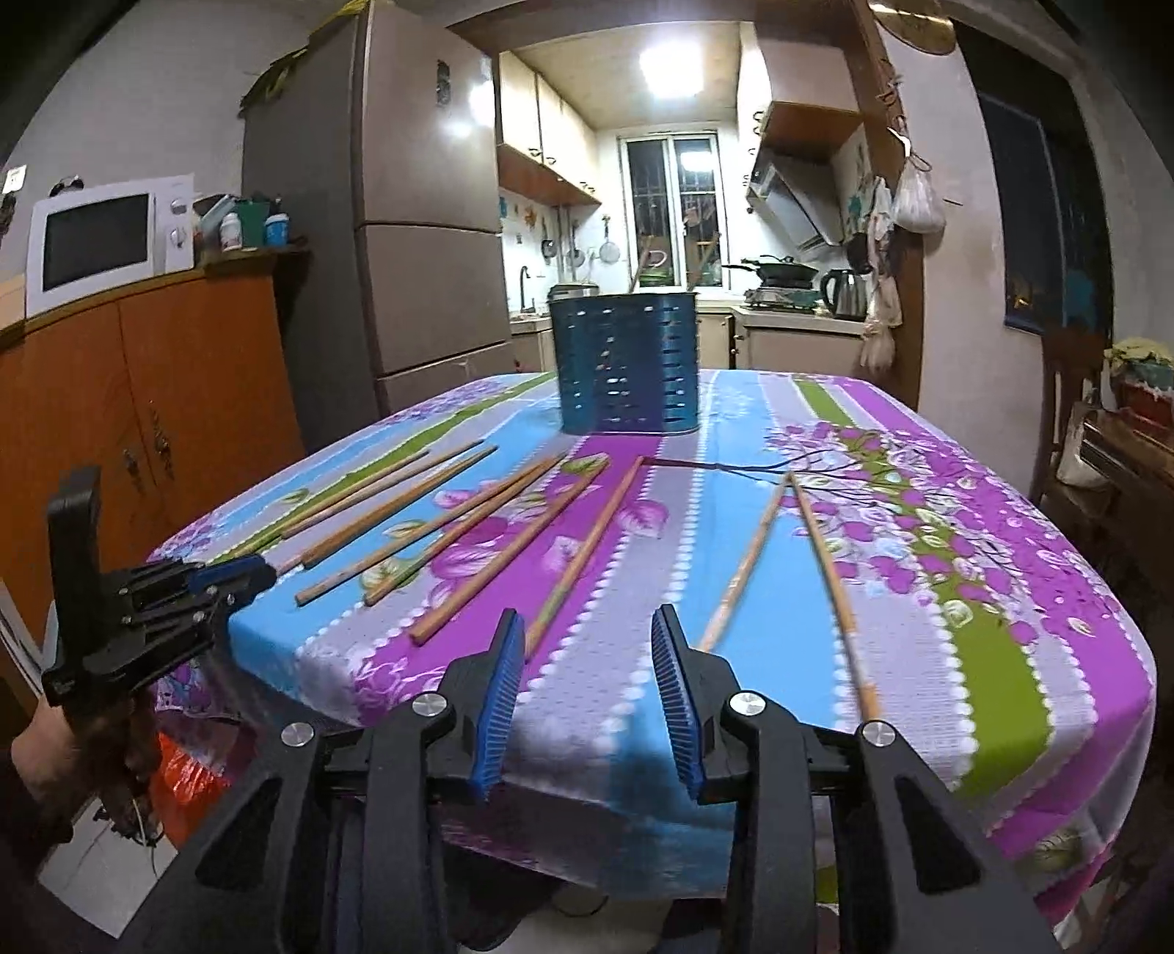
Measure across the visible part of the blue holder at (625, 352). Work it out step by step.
Physical span ≈ 14.2 cm
Edge pixels: (557, 366), (698, 362)
Apparent span = √((698 − 557)² + (366 − 362)²) = 141 px
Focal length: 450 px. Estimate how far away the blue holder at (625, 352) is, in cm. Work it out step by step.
Depth = focal length × physical span ÷ apparent span = 450 × 14.2 ÷ 141 = 45.3 cm
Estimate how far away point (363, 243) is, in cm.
76.0
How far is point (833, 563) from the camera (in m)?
0.210
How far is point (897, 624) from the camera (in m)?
0.164
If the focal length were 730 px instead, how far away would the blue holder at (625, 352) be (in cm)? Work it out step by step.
Depth = focal length × physical span ÷ apparent span = 730 × 14.2 ÷ 141 = 73.5 cm
